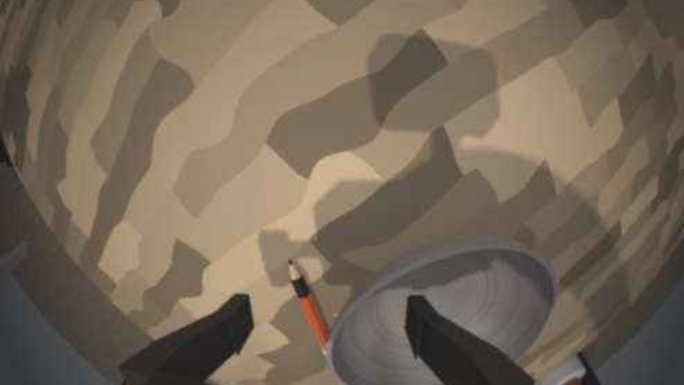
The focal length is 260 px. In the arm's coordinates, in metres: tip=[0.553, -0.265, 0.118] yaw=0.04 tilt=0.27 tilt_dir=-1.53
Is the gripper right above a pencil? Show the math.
Pencil: pixel (308, 305)
Spot straight below the gripper: (330, 275)
Offset right in the image ~ -0.015 m
Offset up in the image ~ -0.018 m
Image right, in the arm's axes = (cos(yaw), sin(yaw)) = (cos(0.04), sin(0.04)) = (0.999, 0.040)
Image up, in the arm's axes = (-sin(yaw), cos(yaw)) = (-0.040, 0.999)
Move = offset right * image right + offset up * image up = -0.015 * (0.999, 0.040) + (-0.018) * (-0.040, 0.999) = (-0.014, -0.019) m
New position = tip + move = (0.553, -0.265) + (-0.014, -0.019) = (0.539, -0.284) m
Distance to move = sqrt((-0.014)**2 + (-0.019)**2) = 0.024 m
Lined up (within 0.02 m)? 0.024 >= 0.02, so no
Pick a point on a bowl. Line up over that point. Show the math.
Bowl: pixel (459, 291)
Spot straight below the gripper: (330, 275)
Offset right in the image ~ 0.087 m
Offset up in the image ~ -0.013 m
Image right, in the arm's axes = (cos(yaw), sin(yaw)) = (cos(0.04), sin(0.04)) = (0.999, 0.040)
Image up, in the arm's axes = (-sin(yaw), cos(yaw)) = (-0.040, 0.999)
Move = offset right * image right + offset up * image up = 0.087 * (0.999, 0.040) + (-0.013) * (-0.040, 0.999) = (0.087, -0.010) m
New position = tip + move = (0.553, -0.265) + (0.087, -0.010) = (0.640, -0.275) m
Distance to move = sqrt(0.087**2 + (-0.010)**2) = 0.088 m
Lined up before moving (within 0.02 m)? 0.088 >= 0.02, so no
